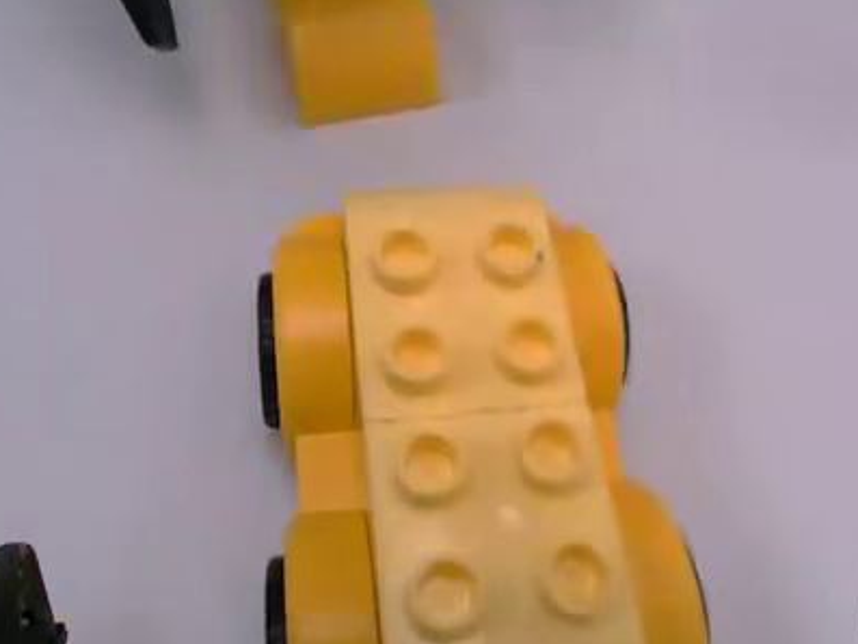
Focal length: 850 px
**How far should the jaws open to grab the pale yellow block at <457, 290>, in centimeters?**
3.1 centimeters

